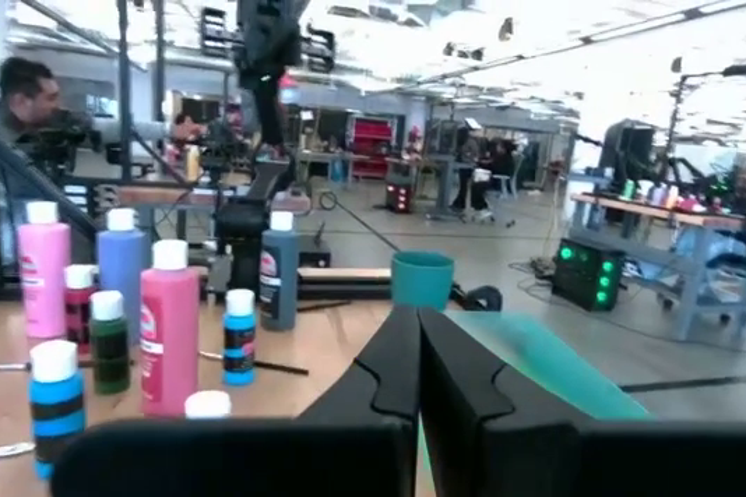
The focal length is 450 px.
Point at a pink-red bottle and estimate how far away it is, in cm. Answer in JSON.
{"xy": [169, 320], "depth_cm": 39.7}
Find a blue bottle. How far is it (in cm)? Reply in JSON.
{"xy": [57, 381], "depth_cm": 32.8}
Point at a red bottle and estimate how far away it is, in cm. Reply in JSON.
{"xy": [78, 272], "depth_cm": 51.0}
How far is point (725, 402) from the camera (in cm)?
224.6
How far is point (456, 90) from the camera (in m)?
5.621
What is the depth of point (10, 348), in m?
0.518
